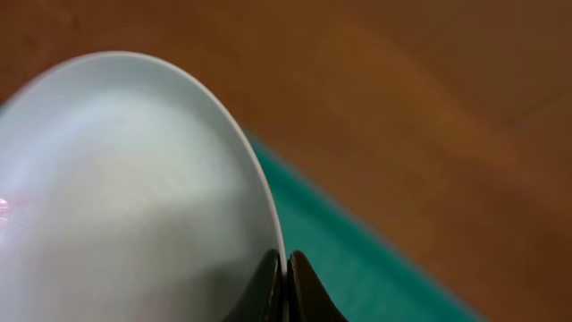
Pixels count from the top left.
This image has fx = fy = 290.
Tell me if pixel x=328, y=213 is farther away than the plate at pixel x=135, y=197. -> Yes
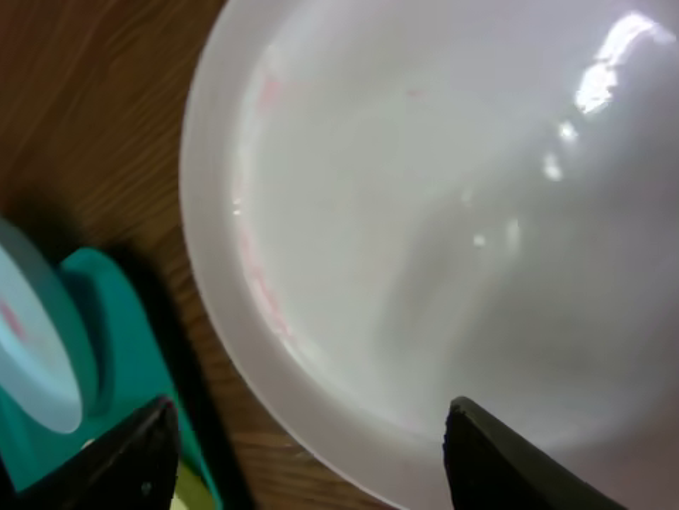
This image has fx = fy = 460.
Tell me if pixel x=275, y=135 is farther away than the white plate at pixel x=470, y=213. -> Yes
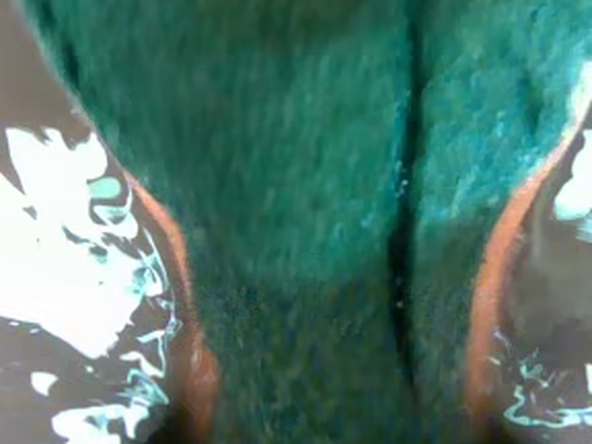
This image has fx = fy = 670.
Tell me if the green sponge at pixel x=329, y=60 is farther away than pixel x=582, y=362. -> No
